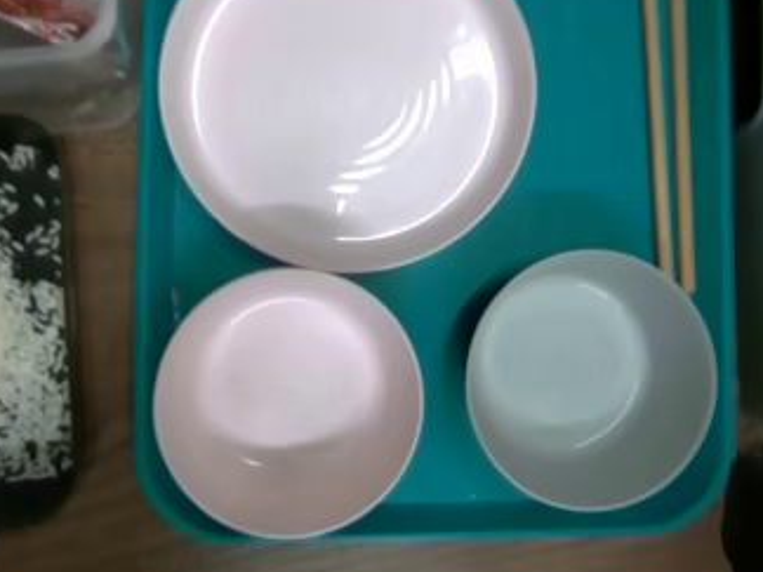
**Question:** How far left or right of the fingertips is the bowl at pixel [589, 356]? (in cm) No need to be exact.
**Answer:** From here, 12 centimeters right.

**Question:** Is the bowl at pixel [589, 356] beyond where the jaws end up after a 11 centimeters advance along their pointing direction? True or false?
**Answer:** true

**Question:** Under 20 centimeters from my fingertips to the dish at pixel [349, 60]? True or false?
**Answer:** false

